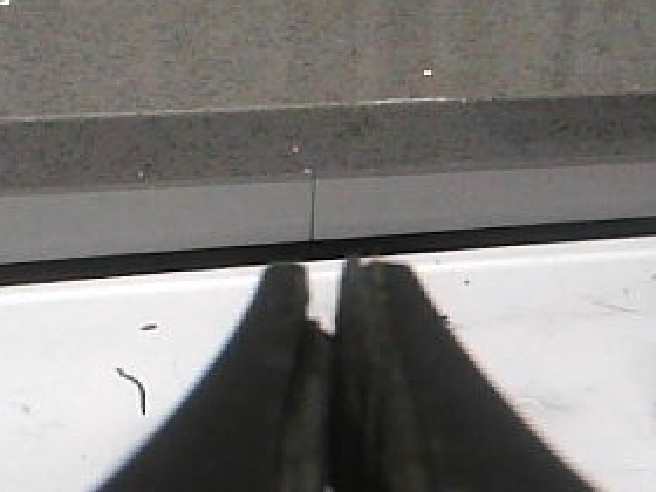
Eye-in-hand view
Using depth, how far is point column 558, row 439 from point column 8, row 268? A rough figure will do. About 29 cm apart.
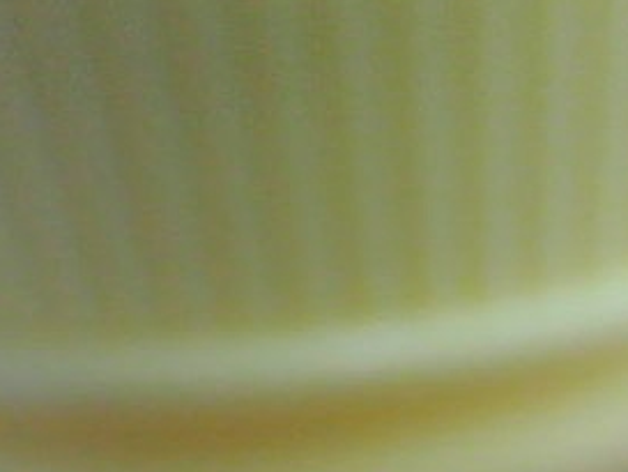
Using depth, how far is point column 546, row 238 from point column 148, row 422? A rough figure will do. About 4 cm apart.
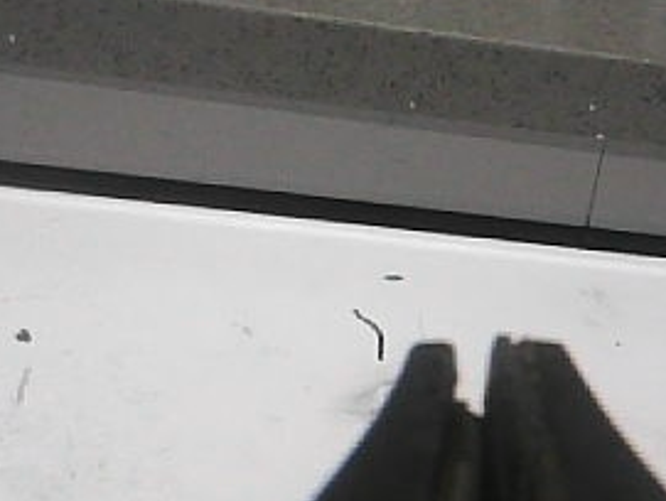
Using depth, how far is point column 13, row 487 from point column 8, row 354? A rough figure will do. About 7 cm apart.
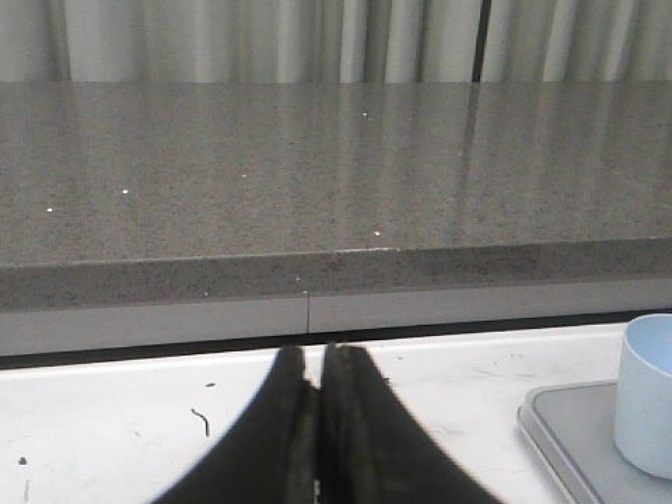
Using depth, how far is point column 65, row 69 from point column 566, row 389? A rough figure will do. About 95 cm apart.
